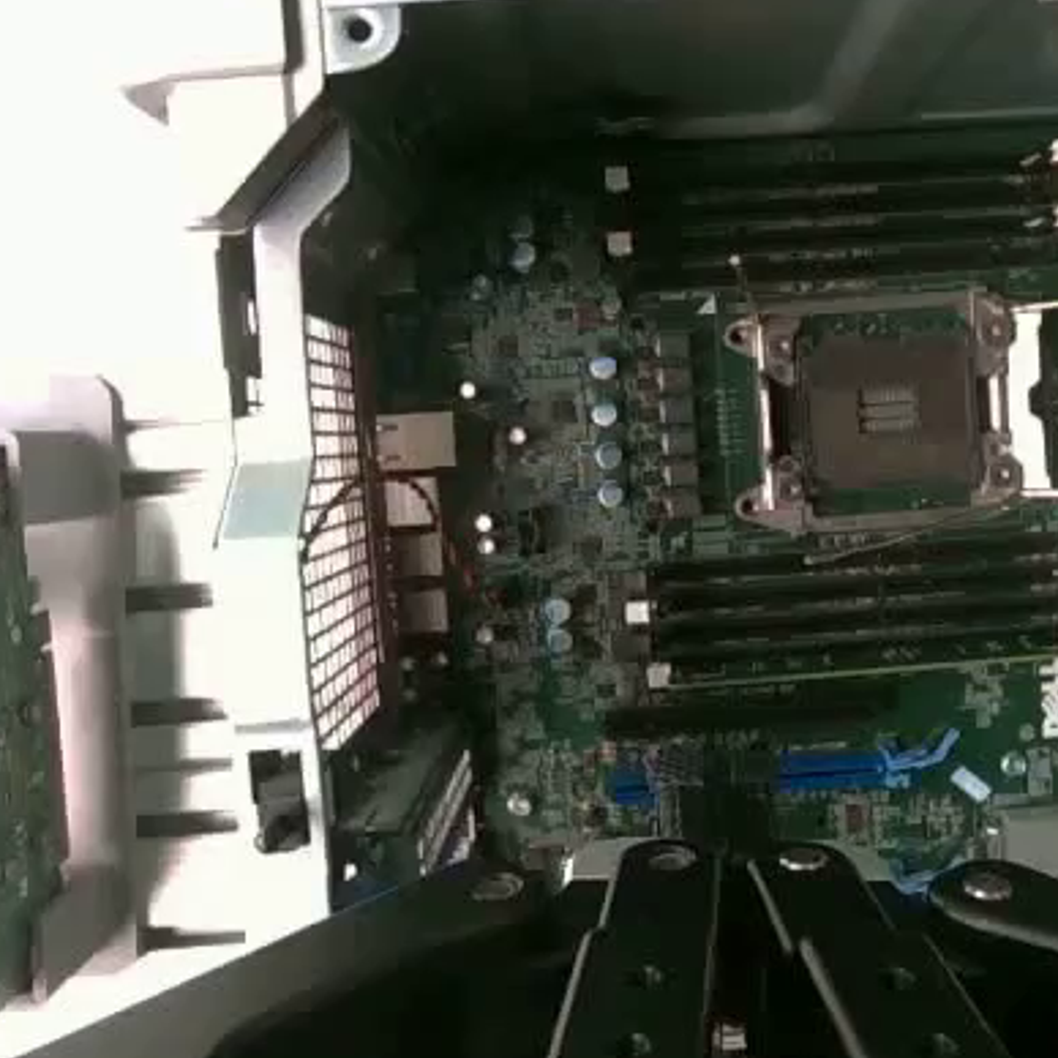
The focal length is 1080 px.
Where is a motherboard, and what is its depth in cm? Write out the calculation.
Pixel: (843, 486)
Endpoints: (828, 140), (859, 843)
Size in pixels = sqrt((859 - 828)^2 + (843 - 140)^2) = 704 px
True size: about 23.2 cm
Depth = focal length * true size / size in pixels = 1080 * 23.2 / 704 = 35.6 cm
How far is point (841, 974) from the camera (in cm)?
8.6
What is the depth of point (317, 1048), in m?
0.083
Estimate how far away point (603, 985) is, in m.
0.083
